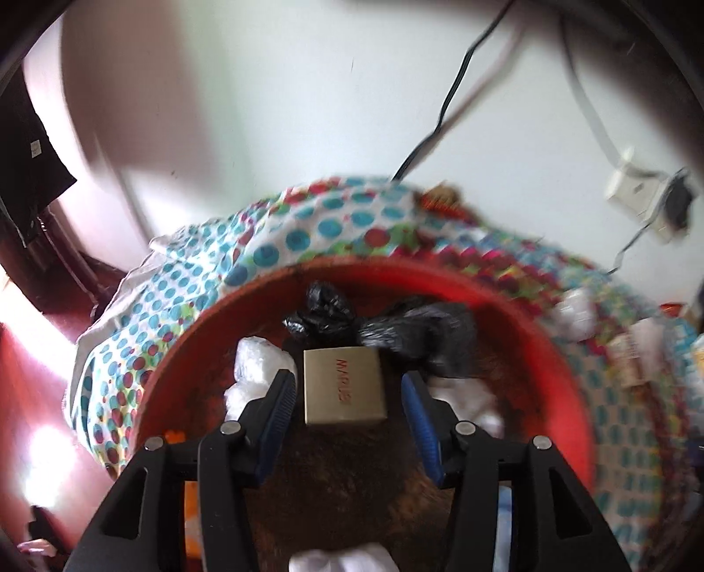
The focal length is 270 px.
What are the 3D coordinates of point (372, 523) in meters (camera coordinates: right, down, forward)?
(0.016, 0.140, 0.131)

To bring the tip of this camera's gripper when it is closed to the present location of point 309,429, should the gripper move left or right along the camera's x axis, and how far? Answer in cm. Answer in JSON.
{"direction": "left", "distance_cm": 2.6}

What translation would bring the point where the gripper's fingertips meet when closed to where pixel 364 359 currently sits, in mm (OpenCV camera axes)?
(11, -3, 25)

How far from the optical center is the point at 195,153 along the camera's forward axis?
0.379m

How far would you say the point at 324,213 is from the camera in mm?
274

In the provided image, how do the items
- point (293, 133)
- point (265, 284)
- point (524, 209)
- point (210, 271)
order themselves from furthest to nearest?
point (210, 271) > point (293, 133) > point (524, 209) > point (265, 284)

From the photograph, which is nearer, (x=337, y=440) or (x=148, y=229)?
(x=337, y=440)

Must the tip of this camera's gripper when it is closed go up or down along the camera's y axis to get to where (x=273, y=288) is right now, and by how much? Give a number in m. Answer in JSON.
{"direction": "up", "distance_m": 0.047}

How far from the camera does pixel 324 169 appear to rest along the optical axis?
1.164ft

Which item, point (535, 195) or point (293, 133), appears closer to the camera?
point (535, 195)

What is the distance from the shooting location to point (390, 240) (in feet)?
0.872

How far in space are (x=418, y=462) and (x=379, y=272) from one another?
0.148 metres

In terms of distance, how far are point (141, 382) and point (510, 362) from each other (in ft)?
1.359

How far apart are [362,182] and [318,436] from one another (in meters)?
0.284

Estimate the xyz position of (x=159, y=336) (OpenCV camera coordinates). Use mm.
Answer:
(-268, 47, 318)

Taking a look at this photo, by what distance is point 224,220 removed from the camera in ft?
1.539

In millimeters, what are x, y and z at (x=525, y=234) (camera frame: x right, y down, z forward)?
(258, -100, 321)

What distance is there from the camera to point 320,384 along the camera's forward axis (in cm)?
14.6

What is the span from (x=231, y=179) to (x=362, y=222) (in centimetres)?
29.2

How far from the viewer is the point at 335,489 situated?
145 mm

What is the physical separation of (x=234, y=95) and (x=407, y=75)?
0.801 ft

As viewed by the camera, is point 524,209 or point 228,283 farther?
point 524,209

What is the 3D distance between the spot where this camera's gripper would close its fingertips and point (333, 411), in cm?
2.5

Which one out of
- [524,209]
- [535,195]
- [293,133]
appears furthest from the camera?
[293,133]

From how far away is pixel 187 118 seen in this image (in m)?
0.320

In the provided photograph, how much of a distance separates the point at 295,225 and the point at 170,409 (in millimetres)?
205

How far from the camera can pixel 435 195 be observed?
31.8 cm
